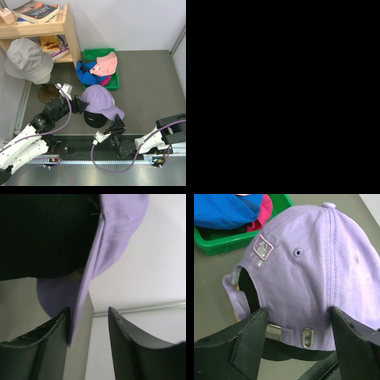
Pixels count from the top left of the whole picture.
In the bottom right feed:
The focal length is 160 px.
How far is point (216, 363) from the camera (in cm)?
6.0
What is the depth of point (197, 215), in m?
0.22
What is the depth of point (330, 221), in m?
0.14
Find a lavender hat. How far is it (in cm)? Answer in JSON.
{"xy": [328, 261], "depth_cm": 13.4}
